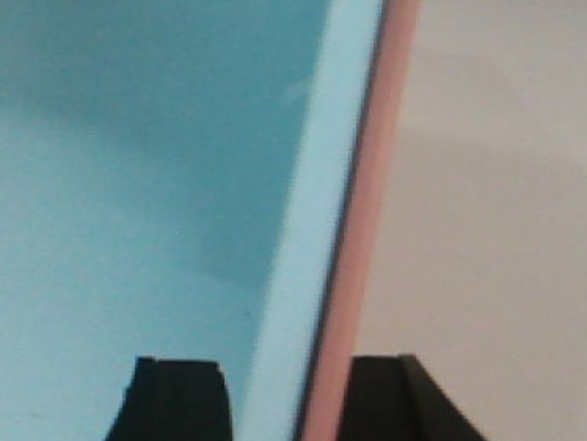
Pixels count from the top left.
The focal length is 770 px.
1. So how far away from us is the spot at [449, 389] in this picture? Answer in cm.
~28.6 cm
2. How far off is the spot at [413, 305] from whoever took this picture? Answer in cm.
~29.2 cm
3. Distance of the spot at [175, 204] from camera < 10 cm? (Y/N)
N
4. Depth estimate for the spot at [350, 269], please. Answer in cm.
~10.1 cm
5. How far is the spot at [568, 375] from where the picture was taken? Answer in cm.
~28.2 cm
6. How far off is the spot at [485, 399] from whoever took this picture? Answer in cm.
~28.4 cm
